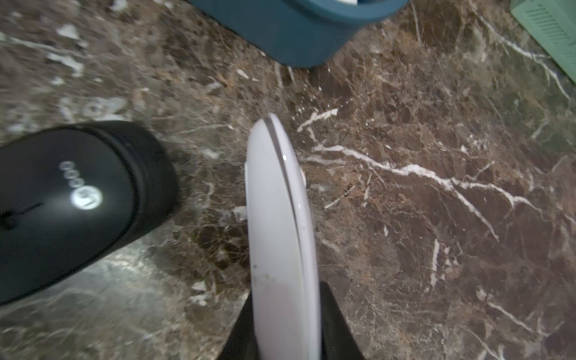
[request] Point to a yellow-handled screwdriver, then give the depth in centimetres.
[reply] I can't answer that: there isn't a yellow-handled screwdriver in the photo.
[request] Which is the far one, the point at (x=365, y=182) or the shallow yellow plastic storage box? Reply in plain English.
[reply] I don't see any shallow yellow plastic storage box in this image.
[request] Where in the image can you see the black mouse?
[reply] (x=71, y=202)
